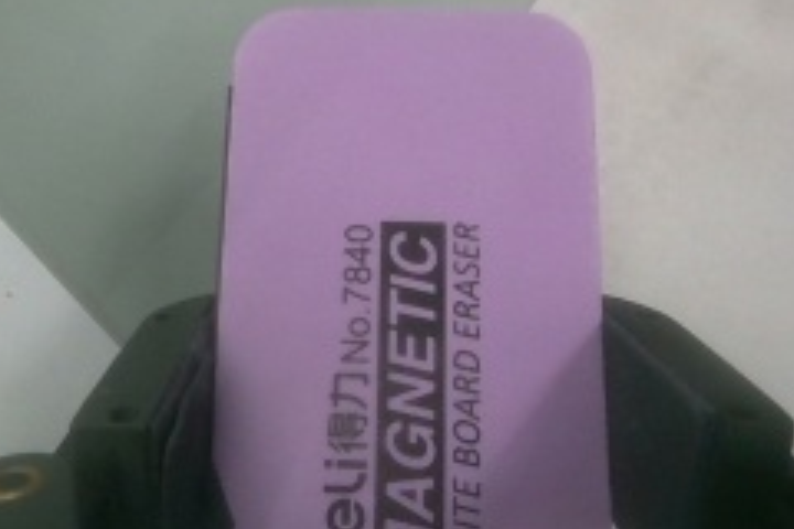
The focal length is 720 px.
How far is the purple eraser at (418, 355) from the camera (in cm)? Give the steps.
Physical span ≈ 4.4 cm
Endpoints: (220, 355), (600, 355)
Apparent span = 600 - 220 = 380 px
Distance from the camera = focal length · physical span / apparent span = 720 · 4.4 / 380 = 8.3 cm
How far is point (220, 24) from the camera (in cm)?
13.6
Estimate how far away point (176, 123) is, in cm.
13.3
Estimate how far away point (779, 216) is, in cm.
19.5
